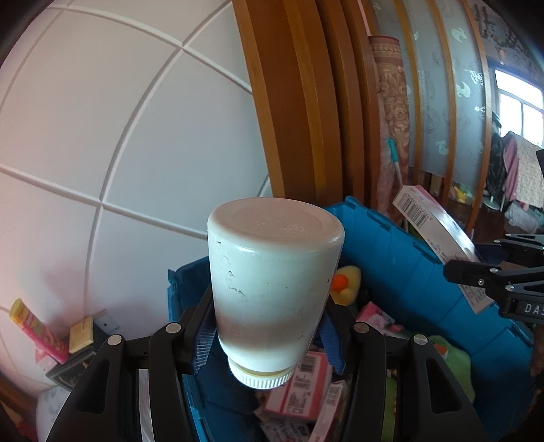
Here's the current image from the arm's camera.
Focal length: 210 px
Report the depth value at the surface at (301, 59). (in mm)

392mm

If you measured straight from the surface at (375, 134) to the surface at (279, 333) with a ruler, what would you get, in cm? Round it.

80cm

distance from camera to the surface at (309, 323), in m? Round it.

0.08m

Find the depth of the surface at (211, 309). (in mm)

94mm

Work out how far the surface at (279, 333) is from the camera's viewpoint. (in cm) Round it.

8cm

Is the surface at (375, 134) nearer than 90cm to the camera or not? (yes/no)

Yes

